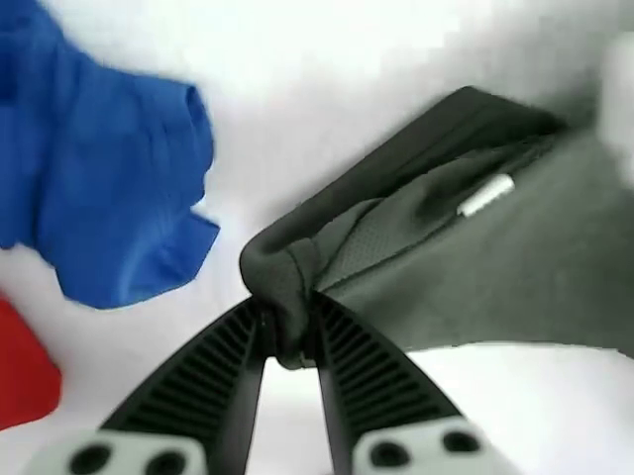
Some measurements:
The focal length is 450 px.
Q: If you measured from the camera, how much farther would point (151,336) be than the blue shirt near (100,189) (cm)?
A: 5.1
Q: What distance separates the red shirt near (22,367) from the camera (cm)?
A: 20.5
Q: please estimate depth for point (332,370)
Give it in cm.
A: 9.8
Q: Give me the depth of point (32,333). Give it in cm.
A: 20.7
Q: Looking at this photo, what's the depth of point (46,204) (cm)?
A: 16.2
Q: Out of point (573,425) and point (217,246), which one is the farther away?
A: point (573,425)
